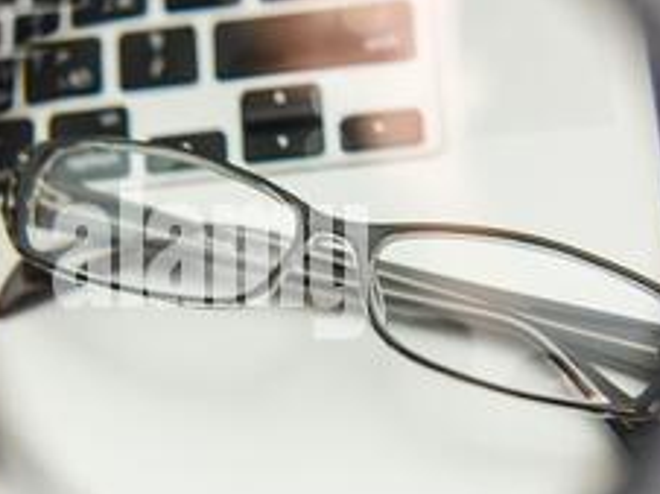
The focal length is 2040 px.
The eyeglasses is less than 50cm from camera, true?
Yep.
The black key at 313,39 is less than 60cm from camera, true?
Yep.
The eyeglass frame is less than 60cm from camera, true?
Yep.
The point at 302,241 is less than 17cm from camera, true?
Nope.
